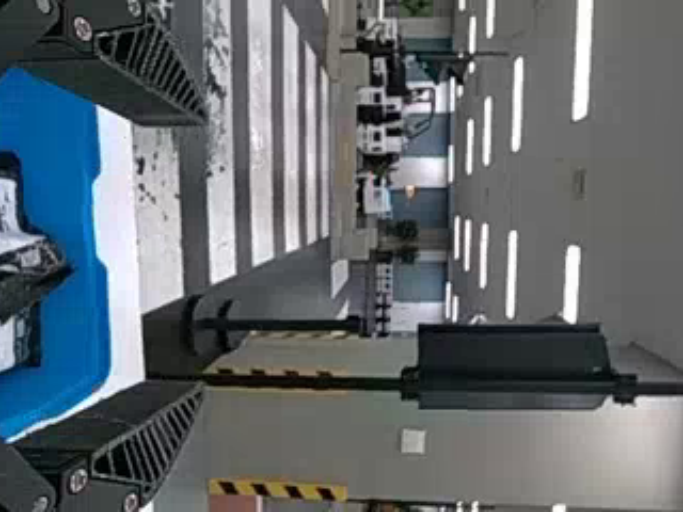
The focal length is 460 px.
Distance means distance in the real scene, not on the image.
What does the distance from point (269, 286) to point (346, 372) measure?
1539 millimetres

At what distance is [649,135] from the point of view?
2.914 meters

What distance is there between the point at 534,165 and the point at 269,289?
3766 mm

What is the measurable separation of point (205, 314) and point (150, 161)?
94.0cm

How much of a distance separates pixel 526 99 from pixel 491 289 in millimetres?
3072

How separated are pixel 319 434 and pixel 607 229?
107.36 inches

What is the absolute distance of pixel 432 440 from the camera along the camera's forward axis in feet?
8.096

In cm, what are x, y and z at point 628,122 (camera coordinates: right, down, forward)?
(209.5, -97.6, 320.7)

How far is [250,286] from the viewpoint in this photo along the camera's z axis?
3.432 metres

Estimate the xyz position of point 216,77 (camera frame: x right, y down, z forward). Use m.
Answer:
(-0.720, -1.036, 2.723)

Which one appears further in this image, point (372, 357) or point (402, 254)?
point (402, 254)

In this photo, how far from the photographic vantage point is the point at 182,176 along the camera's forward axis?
7.723ft

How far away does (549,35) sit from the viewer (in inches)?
202.59

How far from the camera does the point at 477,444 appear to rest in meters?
2.435

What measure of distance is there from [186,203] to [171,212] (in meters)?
0.156

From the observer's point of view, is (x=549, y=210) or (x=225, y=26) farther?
(x=549, y=210)

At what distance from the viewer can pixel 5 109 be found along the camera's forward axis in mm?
438

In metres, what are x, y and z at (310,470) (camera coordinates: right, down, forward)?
(-0.169, 1.195, 2.581)

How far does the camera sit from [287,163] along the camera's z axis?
14.270 ft

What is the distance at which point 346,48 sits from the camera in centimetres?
671.8

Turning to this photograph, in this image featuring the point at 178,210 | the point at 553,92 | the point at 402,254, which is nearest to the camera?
the point at 178,210

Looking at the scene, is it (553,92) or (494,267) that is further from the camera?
(494,267)

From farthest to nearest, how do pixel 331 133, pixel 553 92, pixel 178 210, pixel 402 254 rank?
pixel 402 254 → pixel 331 133 → pixel 553 92 → pixel 178 210
